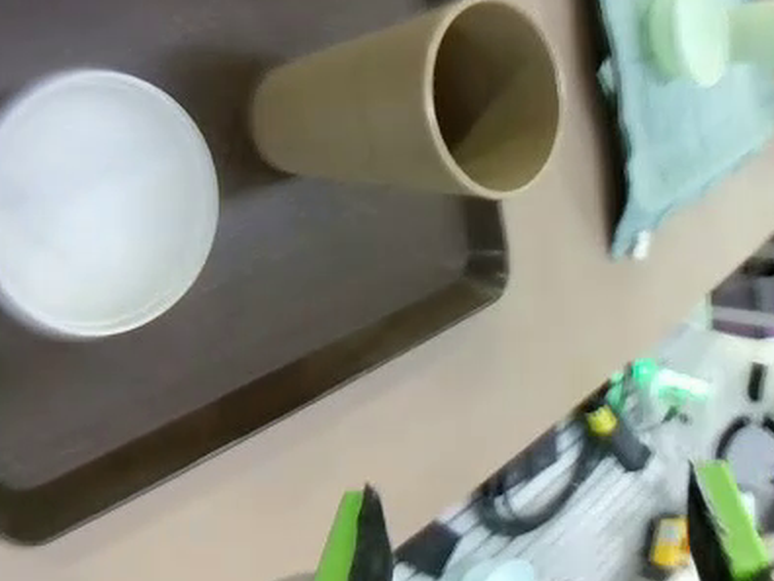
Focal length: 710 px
Judging by the image, how wide do you think the tan tumbler is? Give it in cm. Just the number.
8.1

